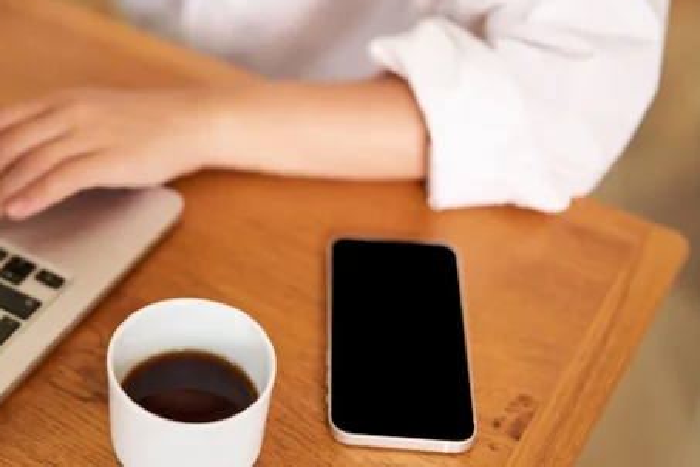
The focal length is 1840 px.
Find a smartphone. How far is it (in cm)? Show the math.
Location: (397, 347)
Edge pixels: (382, 240), (413, 449)
Size in the image = sqrt((413 - 382)^2 + (449 - 240)^2) = 211 px
Actual size ≈ 12.5 cm
Depth = focal length * actual size / size in the image = 1840 * 12.5 / 211 = 109.0 cm
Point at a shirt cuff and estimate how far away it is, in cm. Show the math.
Location: (470, 121)
Edge pixels: (413, 28), (526, 207)
Size in the image = sqrt((526 - 413)^2 + (207 - 28)^2) = 212 px
Actual size ≈ 13.7 cm
Depth = focal length * actual size / size in the image = 1840 * 13.7 / 212 = 118.9 cm
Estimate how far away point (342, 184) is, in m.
1.210
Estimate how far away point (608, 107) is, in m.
1.206
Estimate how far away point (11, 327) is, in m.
1.078
